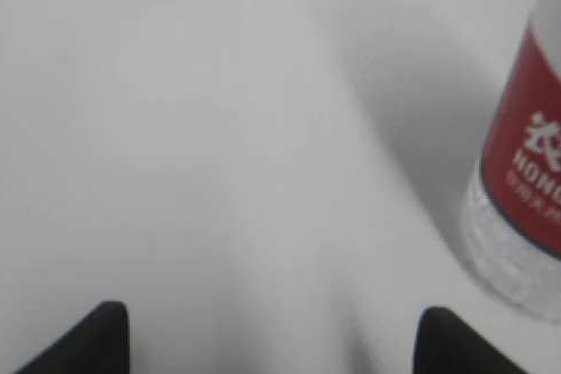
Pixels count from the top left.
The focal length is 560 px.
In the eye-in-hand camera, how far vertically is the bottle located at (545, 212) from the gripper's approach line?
up by 1.7 centimeters
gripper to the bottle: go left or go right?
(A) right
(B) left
(A) right
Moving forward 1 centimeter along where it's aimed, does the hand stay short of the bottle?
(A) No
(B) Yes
(B) Yes
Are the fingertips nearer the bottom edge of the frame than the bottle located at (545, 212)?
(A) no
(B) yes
(B) yes
